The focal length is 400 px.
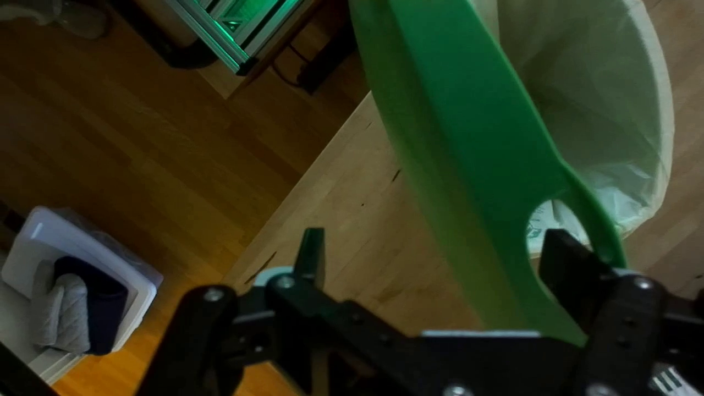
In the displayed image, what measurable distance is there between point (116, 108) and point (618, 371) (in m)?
1.859

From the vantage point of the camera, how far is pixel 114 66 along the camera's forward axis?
155.6cm

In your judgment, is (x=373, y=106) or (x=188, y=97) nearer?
(x=373, y=106)

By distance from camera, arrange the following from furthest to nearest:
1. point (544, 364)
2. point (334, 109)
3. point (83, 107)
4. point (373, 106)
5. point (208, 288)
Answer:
point (83, 107)
point (334, 109)
point (373, 106)
point (208, 288)
point (544, 364)

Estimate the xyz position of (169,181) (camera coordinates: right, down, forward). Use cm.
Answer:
(-75.5, -7.6, 164.5)

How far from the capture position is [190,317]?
0.098 m

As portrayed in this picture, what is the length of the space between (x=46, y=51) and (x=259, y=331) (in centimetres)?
197.3

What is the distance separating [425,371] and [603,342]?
0.133ft

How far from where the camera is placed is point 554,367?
8.6 cm

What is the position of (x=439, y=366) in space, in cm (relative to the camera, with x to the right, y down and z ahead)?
(1.6, 3.1, 7.5)

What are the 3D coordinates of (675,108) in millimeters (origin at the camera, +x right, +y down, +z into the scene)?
(415, -119, 523)

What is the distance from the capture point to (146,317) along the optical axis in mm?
1839

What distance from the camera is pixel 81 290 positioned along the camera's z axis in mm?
1516

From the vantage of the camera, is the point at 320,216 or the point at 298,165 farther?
the point at 298,165

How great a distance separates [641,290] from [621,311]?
2.3 cm

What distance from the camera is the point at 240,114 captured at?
153.2cm

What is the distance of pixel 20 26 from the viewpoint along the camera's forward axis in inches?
61.47

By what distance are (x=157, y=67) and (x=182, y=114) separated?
0.627ft

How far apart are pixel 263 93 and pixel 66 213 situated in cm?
97.4

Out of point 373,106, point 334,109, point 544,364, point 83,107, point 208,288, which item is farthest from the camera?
point 83,107

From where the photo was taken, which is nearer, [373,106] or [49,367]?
[373,106]

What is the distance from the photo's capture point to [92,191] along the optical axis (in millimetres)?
1704

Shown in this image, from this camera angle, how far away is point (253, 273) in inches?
25.78
